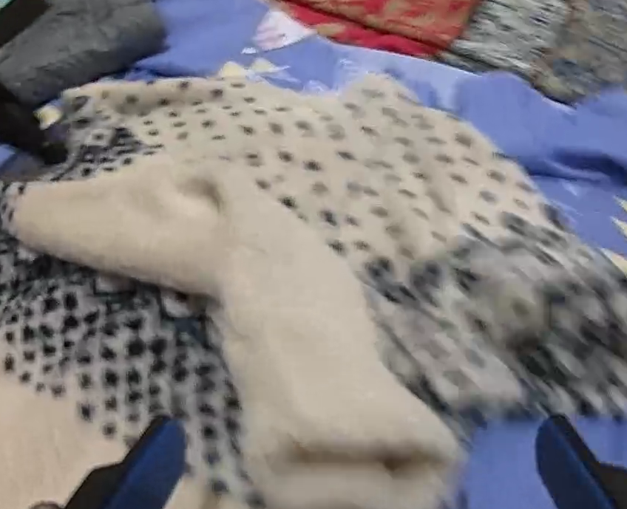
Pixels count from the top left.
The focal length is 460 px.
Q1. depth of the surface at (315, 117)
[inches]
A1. The distance between the lens and the surface at (315, 117) is 13.2 inches.

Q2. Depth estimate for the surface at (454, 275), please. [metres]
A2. Along the camera's viewing axis, the surface at (454, 275) is 0.222 metres out.

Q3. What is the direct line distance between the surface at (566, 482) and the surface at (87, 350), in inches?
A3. From the surface at (566, 482) to the surface at (87, 350) it is 8.9 inches.

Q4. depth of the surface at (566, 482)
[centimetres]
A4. The camera is separated from the surface at (566, 482) by 8.5 centimetres.

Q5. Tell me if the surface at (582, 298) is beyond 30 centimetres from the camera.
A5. No.

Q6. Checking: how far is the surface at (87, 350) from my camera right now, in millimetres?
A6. The z-distance from the camera to the surface at (87, 350) is 220 millimetres.

